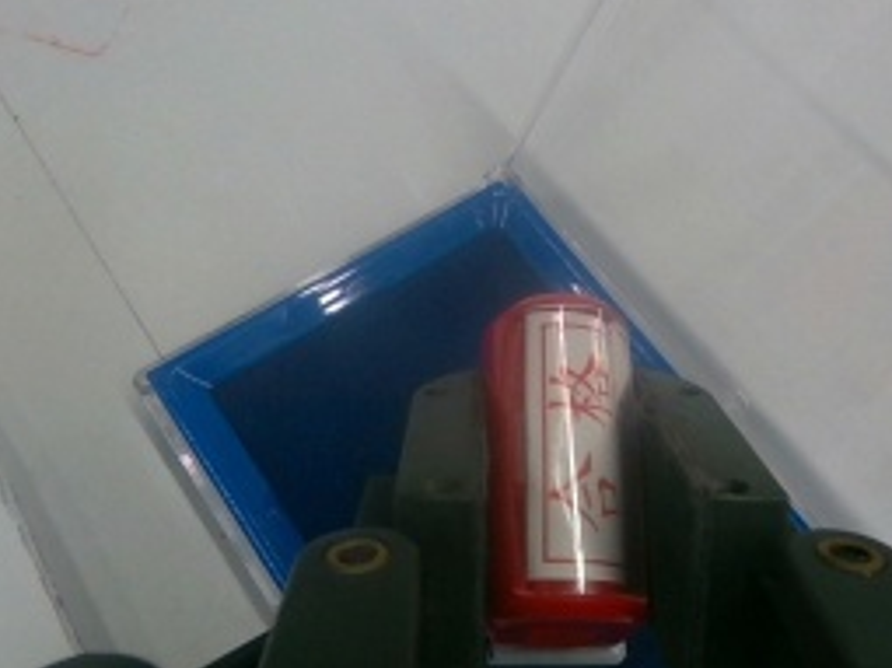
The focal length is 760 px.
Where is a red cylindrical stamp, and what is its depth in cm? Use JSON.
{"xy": [557, 368], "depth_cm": 9.6}
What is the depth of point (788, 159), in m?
0.189
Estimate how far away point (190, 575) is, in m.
0.137
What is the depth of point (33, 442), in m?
0.144
